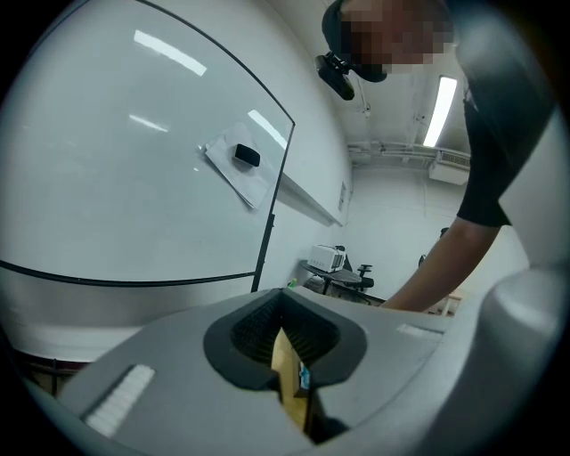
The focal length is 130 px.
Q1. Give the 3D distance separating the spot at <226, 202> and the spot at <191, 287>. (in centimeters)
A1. 62.1 cm

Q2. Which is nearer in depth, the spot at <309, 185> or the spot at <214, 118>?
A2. the spot at <214, 118>

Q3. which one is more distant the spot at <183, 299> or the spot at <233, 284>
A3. the spot at <233, 284>

